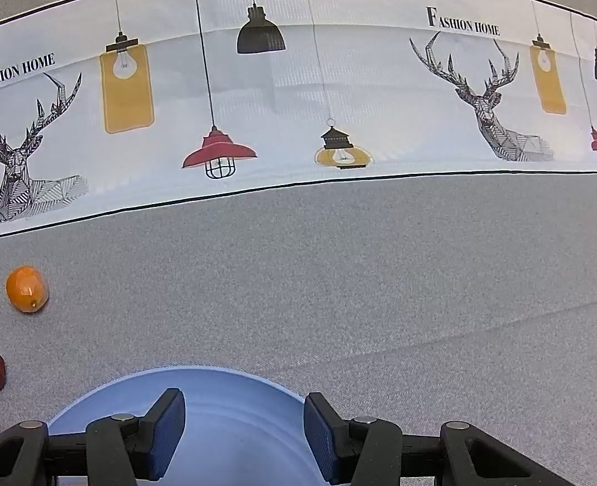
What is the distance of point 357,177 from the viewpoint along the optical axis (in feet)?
1.425

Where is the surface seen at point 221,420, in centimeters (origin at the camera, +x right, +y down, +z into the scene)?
(-4.2, 10.0, 21.7)

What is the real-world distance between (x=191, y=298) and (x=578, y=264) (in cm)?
35.8

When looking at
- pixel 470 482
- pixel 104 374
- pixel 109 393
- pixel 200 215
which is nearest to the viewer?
pixel 470 482

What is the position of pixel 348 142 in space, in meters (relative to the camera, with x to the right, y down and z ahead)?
(0.060, -0.117, 0.477)

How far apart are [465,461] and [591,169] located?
0.611 m

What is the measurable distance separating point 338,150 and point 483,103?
24.0 centimetres

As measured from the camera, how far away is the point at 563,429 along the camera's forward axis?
21.4cm

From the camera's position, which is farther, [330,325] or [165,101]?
[165,101]

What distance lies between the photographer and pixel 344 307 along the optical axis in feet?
0.977

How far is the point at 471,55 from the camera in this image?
518 millimetres

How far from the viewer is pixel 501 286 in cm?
31.6

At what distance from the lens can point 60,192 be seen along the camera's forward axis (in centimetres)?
41.5

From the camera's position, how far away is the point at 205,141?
1.496 ft

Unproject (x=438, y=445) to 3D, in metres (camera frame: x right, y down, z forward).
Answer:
(0.035, 0.047, 0.089)

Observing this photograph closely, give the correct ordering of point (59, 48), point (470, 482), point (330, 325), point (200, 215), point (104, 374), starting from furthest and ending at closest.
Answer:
point (59, 48)
point (200, 215)
point (330, 325)
point (104, 374)
point (470, 482)

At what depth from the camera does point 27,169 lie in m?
0.426

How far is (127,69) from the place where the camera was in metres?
0.446

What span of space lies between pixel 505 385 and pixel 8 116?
59.9 centimetres

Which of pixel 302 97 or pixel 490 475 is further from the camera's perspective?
pixel 302 97

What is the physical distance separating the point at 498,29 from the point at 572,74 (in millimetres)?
166

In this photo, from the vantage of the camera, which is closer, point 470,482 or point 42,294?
point 470,482

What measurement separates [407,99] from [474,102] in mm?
106
